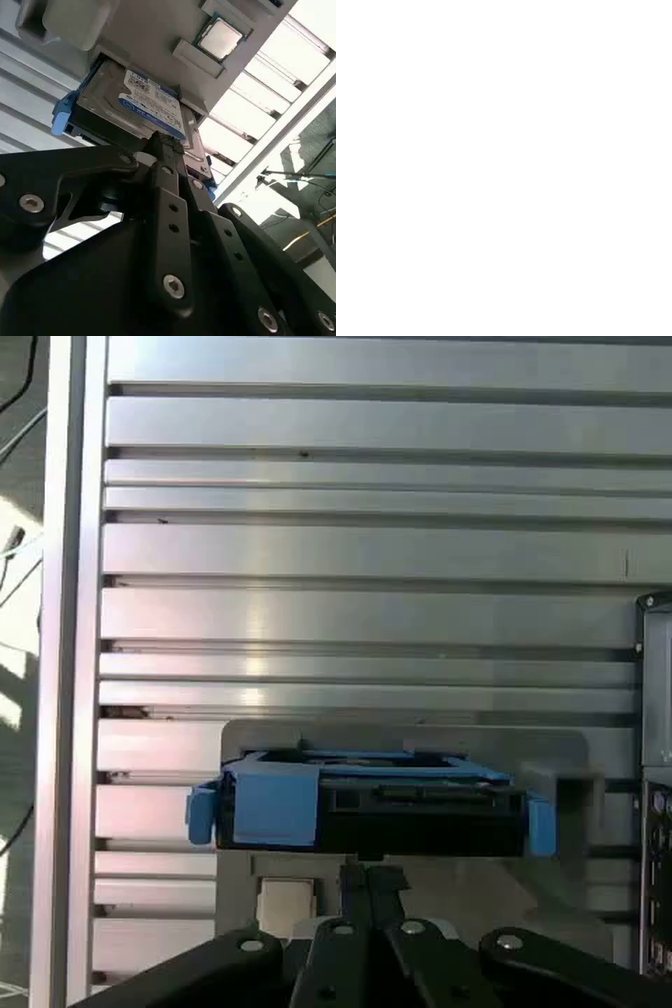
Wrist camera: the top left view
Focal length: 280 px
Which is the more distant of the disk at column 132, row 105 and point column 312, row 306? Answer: the disk at column 132, row 105
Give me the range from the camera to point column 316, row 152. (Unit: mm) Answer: 1325 mm
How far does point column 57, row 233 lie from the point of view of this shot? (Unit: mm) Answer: 429 mm
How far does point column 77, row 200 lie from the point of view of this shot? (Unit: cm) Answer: 9.9 cm
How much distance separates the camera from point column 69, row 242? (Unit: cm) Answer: 44.1 cm
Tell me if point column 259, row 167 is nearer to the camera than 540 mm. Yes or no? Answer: yes
